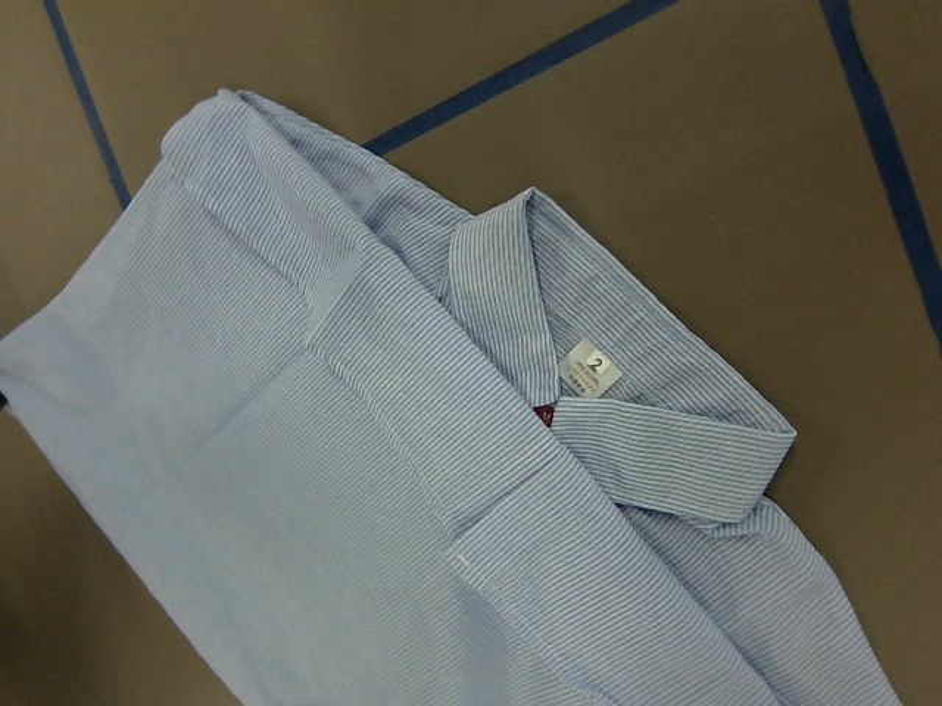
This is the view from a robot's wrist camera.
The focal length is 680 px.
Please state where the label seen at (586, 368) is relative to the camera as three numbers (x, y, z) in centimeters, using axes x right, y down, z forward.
5.4, 0.8, 32.3

